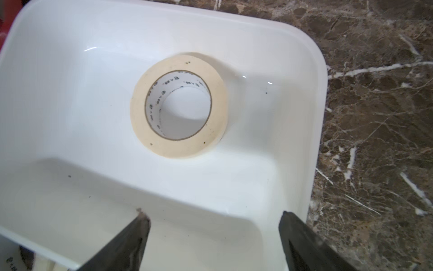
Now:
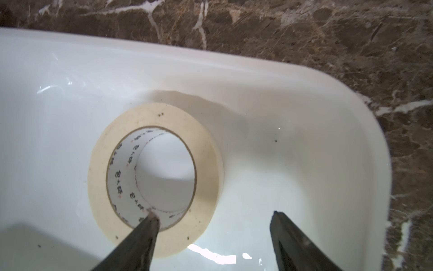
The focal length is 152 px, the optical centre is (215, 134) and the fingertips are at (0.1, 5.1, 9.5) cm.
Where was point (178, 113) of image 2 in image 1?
[201, 62]
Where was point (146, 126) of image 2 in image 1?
[177, 70]
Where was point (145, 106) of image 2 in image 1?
[176, 57]
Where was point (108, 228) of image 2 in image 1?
[145, 138]
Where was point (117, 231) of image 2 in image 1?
[151, 140]
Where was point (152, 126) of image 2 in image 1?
[181, 70]
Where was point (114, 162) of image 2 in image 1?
[150, 95]
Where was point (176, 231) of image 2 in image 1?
[196, 138]
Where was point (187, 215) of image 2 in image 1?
[204, 128]
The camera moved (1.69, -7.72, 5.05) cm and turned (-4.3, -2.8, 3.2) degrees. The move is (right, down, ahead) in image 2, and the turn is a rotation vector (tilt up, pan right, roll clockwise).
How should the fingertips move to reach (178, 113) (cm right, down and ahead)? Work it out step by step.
Same point in image 1: (201, 62)
Lens distortion: small
With the camera's turn undone = (201, 62) rotated by (4.3, 2.8, -3.2) degrees = (204, 49)
Shift in y = 49 - 113 = -64 px
Pixels from centre = 49 - 134 = -85 px
Depth = (focal length * move down - pixels from centre * move ahead) / shift = (152 * (-7.72) - (-85) * 5.05) / (-64) = (-1173.44 - (-429.25)) / (-64) = -744.19 / (-64) = 11.6 cm
Right of the camera = (x - centre x) * depth / focal length = (178 - 215) * 11.6 / 152 = -2.8 cm
Down from the camera = (y - centre y) * depth / focal length = (113 - 134) * 11.6 / 152 = -1.6 cm
From the fingertips = (right, down, depth) - fingertips = (-2.8, -1.6, 11.6) - (0.1, 5.1, 9.5) = (-2.9, -6.7, 2.1) cm
Between the fingers? no
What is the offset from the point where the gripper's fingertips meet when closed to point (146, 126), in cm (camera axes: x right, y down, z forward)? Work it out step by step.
Same point in image 1: (177, 70)
Lens distortion: small, but non-square pixels can throw off triangulation
Estimated depth ≈ 12.9 cm
Right of the camera = (x - centre x) * depth / focal length = (146 - 215) * 12.9 / 152 = -5.9 cm
Down from the camera = (y - centre y) * depth / focal length = (126 - 134) * 12.9 / 152 = -0.7 cm
From the fingertips = (right, down, depth) - fingertips = (-5.9, -0.7, 12.9) - (0.1, 5.1, 9.5) = (-6.0, -5.8, 3.4) cm
Between the fingers? no
